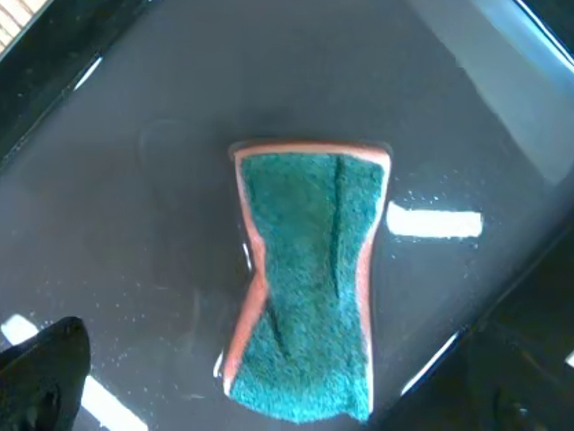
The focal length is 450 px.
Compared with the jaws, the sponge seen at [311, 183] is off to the right.
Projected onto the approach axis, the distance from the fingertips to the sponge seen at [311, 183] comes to 5.6 centimeters.
